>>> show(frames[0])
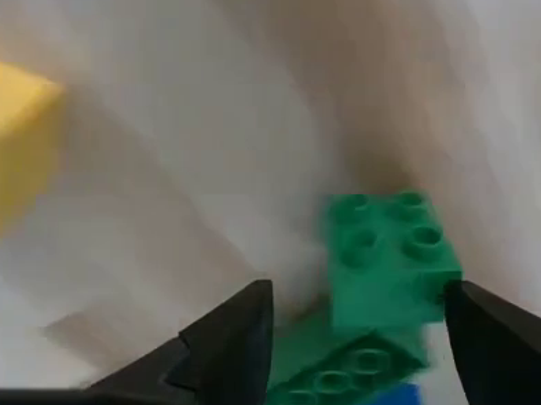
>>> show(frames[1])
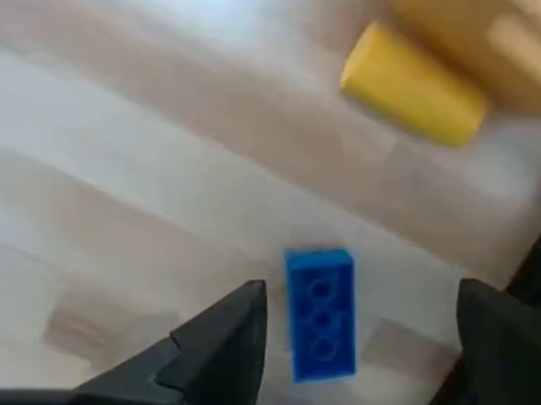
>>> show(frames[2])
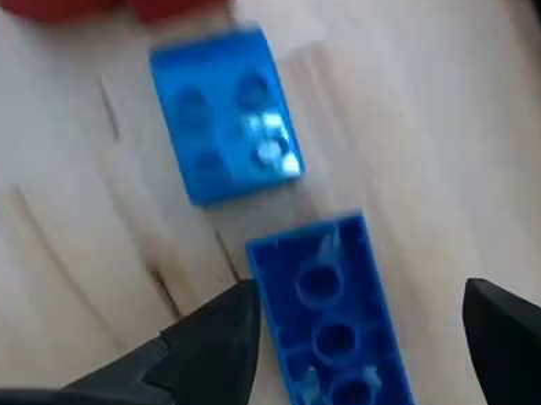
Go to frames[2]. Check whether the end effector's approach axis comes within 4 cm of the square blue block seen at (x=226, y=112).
no
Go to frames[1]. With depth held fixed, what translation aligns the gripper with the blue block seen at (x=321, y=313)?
left by 0.9 cm / down by 6.6 cm
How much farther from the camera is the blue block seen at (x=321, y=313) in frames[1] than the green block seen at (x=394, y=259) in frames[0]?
11.2 cm
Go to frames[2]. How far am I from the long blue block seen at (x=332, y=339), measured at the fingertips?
1.5 cm
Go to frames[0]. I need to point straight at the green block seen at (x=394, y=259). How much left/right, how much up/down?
right by 0.9 cm / up by 0.8 cm
